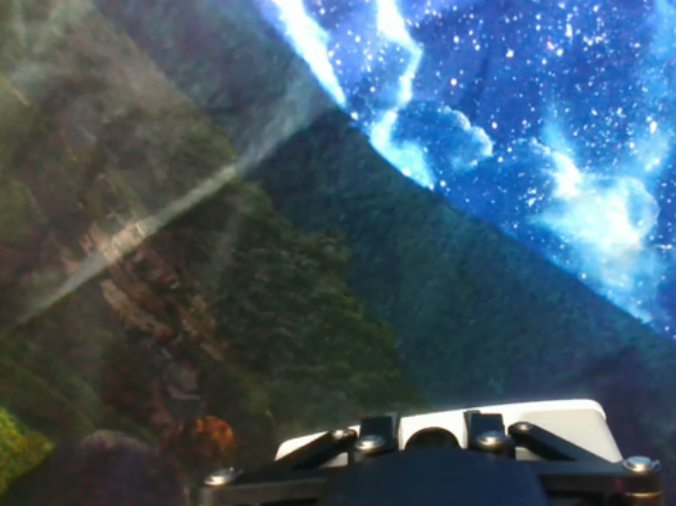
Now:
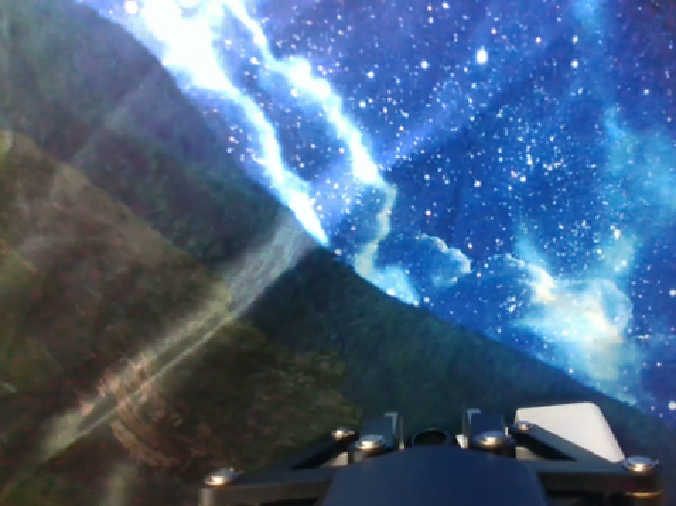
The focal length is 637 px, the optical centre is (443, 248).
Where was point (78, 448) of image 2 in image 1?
[61, 309]
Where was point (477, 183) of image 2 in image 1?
[509, 52]
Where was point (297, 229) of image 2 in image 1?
[312, 85]
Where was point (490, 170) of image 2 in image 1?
[525, 38]
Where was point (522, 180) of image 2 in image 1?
[559, 53]
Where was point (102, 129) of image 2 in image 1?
out of view
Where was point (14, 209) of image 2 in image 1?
[10, 31]
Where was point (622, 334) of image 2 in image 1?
[644, 241]
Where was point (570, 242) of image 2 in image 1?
[602, 131]
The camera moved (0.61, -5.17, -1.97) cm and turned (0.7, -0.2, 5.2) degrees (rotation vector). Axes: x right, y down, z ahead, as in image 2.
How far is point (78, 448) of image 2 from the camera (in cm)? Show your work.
In image 1: (61, 309)
Lens distortion: small
Corrected for the turn = (61, 309) rotated by (-0.7, 0.2, -5.2) degrees = (71, 351)
Parallax in y = 351 - 448 = -97 px
Pixels from centre = 351 - 248 = 103 px
Depth = (focal length * move down - pixels from centre * move ahead) / parallax = (637 * (-5.17) - 103 * (-1.97)) / (-97) = (-3293.29 - (-202.91)) / (-97) = -3090.38 / (-97) = 31.9 cm
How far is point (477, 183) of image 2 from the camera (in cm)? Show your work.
In image 1: (509, 52)
Lens distortion: small
Corrected for the turn = (509, 52) rotated by (-0.7, 0.2, -5.2) degrees = (493, 55)
Parallax in y = 55 - 183 = -128 px
Pixels from centre = 55 - 248 = -193 px
Depth = (focal length * move down - pixels from centre * move ahead) / parallax = (637 * (-5.17) - (-193) * (-1.97)) / (-128) = (-3293.29 - 380.21) / (-128) = -3673.5 / (-128) = 28.7 cm
